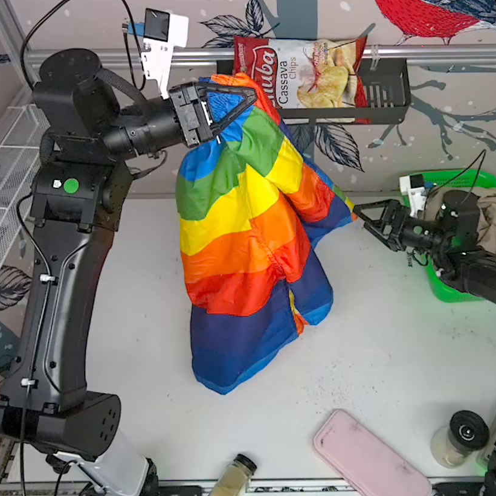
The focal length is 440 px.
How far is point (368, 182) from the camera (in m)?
1.274
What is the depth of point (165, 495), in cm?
75.2
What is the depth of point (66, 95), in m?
0.400
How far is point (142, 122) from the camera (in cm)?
48.3
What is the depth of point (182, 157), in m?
0.654
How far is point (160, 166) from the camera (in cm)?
52.8
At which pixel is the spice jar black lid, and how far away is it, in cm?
(235, 479), 75.1 cm
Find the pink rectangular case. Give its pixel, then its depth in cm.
(379, 474), 75.6 cm
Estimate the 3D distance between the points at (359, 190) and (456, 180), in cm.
43.8
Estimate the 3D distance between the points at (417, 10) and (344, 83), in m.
0.226
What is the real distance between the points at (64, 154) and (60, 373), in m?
0.222
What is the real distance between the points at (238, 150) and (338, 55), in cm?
45.0
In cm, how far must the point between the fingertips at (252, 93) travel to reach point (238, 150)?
7.1
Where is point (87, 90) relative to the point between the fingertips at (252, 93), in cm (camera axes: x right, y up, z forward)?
-14.8, -3.5, -12.2
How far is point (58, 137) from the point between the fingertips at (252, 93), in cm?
22.4
